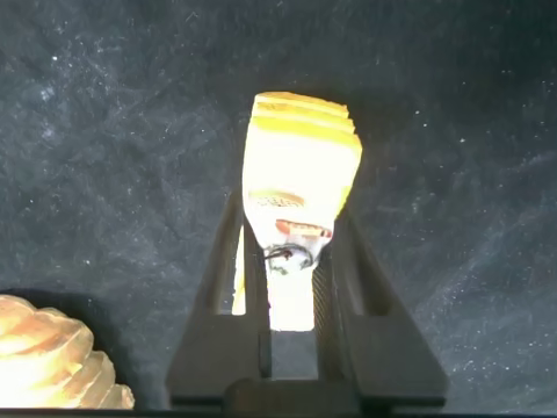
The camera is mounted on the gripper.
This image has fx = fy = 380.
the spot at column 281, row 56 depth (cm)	10
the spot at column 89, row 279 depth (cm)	15
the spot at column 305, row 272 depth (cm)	11
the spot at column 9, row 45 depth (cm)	10
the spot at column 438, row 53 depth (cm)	10
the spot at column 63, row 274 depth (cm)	14
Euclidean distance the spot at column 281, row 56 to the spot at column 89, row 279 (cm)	11
